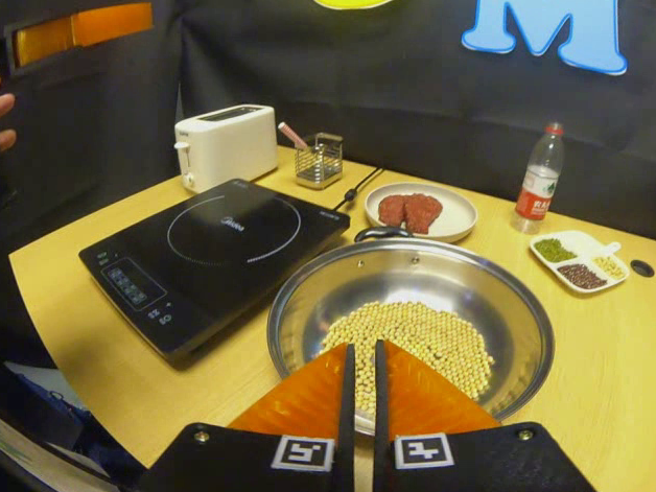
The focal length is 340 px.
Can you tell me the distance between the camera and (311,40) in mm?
685

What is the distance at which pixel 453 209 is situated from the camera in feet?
1.949

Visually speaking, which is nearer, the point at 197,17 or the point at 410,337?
the point at 410,337

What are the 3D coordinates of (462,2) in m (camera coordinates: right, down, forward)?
(0.266, -0.561, 0.472)

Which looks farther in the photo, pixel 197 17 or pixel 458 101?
pixel 197 17

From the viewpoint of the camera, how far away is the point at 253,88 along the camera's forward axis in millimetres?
838

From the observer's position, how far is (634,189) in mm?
446

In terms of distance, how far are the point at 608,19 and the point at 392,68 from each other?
0.509 meters

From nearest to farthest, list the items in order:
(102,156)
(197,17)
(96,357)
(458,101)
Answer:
(96,357) < (458,101) < (197,17) < (102,156)

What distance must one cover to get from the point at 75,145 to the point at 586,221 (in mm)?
1485

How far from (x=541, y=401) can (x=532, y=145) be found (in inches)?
21.52

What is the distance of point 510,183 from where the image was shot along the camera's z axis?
62.0cm

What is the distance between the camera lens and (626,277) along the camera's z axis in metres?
0.365

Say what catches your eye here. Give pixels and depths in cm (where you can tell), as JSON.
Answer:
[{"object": "bottle", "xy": [542, 178], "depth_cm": 46.8}, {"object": "bench", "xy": [630, 368]}, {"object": "divided dish", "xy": [581, 259], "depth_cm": 42.1}, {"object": "pot", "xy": [411, 326], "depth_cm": 34.5}, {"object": "wire basket", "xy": [320, 160]}, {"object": "toaster", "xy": [225, 145], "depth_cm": 61.0}]

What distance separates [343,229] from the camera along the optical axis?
46.6 centimetres

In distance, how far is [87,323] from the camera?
0.334 meters

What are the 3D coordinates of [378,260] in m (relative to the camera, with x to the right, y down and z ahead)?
(0.058, 0.020, 0.382)

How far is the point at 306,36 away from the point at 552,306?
0.840 metres
